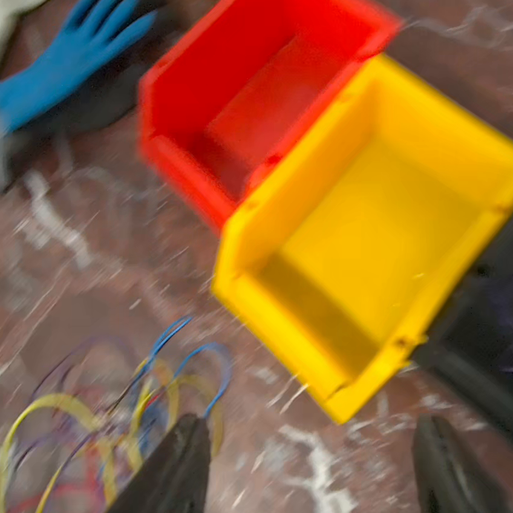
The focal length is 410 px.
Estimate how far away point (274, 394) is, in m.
0.29
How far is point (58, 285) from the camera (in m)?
0.34
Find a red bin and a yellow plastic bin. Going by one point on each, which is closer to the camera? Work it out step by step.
Red bin: pixel (251, 75), depth ≈ 36.8 cm
Yellow plastic bin: pixel (352, 242), depth ≈ 31.1 cm
Compare the depths: 31.1 < 36.8
Answer: yellow plastic bin
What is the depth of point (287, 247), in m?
0.32
